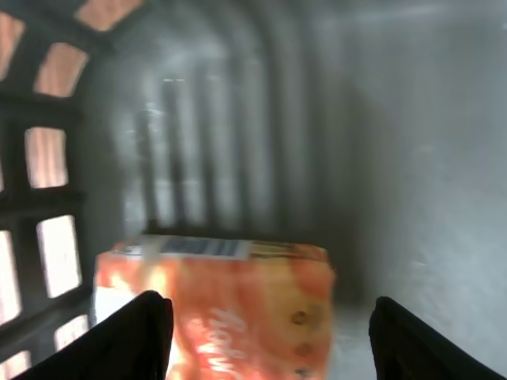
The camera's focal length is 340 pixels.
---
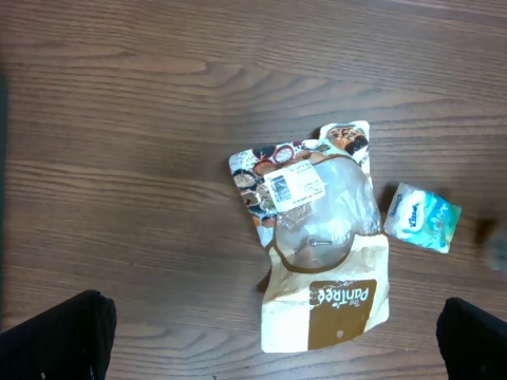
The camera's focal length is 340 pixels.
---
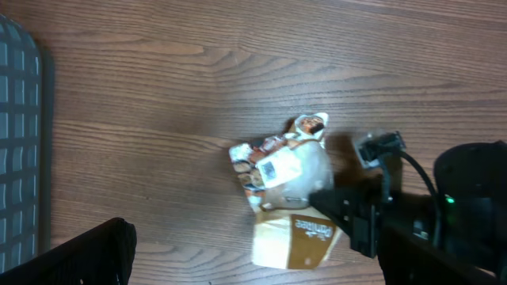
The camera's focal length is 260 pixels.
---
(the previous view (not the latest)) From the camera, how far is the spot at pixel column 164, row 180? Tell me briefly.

The spot at pixel column 164, row 180 sits about 36.6 cm away.

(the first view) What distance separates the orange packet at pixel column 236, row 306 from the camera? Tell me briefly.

That's 10.2 cm.

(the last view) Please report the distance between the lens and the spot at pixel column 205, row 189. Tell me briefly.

36.7 cm.

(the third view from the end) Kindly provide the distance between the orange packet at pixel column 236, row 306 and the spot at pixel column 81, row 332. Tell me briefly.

roughly 5.8 cm

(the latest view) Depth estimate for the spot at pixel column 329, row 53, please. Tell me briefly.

Estimated at 36.4 cm.

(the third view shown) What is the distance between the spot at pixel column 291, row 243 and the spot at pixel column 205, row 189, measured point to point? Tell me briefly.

Around 13.8 cm.

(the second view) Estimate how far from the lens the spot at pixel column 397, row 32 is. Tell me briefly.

Roughly 35.4 cm.

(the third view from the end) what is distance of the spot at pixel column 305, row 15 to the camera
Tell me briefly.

It's 11.8 cm away.

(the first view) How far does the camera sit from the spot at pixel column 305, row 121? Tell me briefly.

Depth: 12.2 cm.

